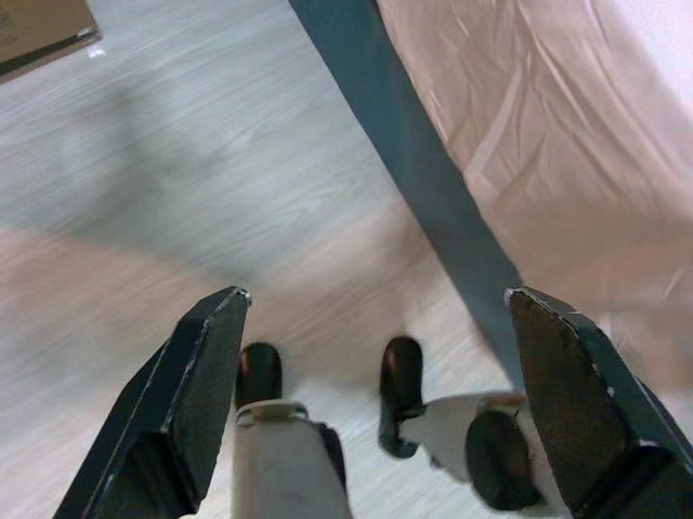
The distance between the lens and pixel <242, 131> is 68.0 cm.
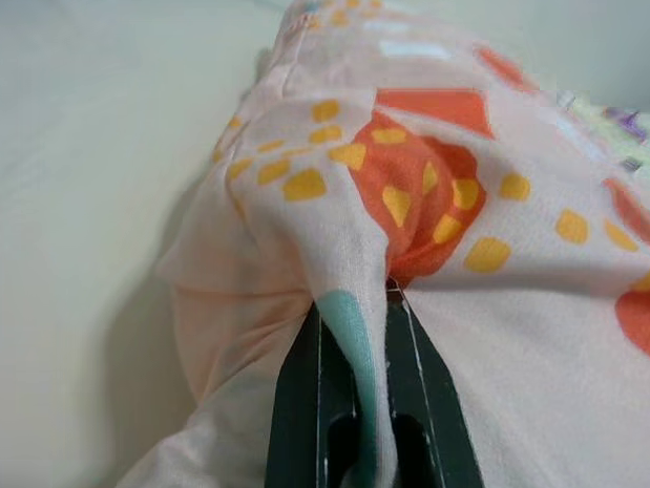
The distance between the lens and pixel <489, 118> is 14.6 cm.
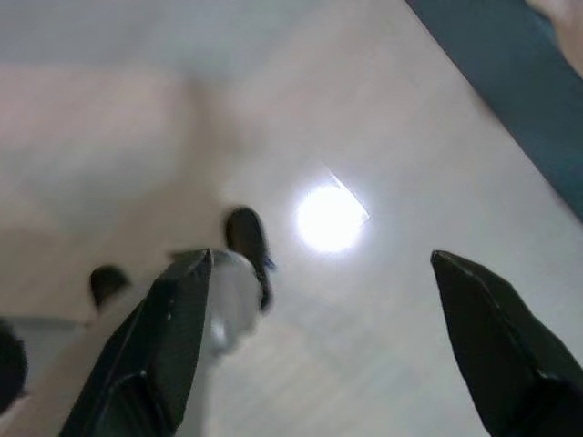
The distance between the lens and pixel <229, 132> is 61.4 cm.
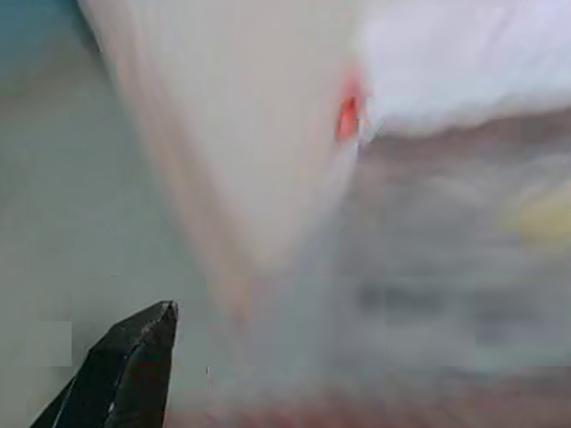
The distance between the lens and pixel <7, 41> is 88.9 cm.
